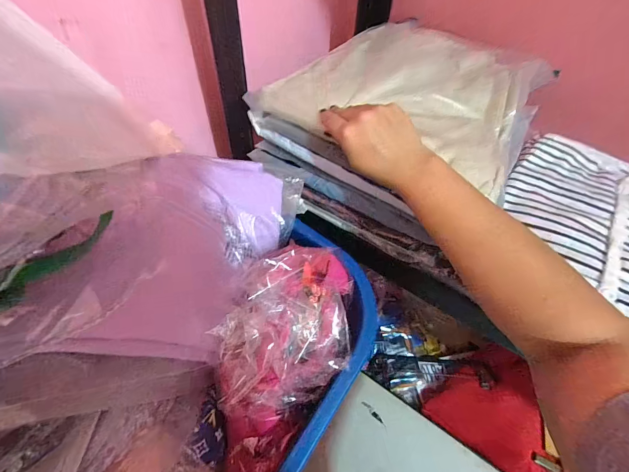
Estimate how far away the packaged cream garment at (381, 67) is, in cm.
46.1
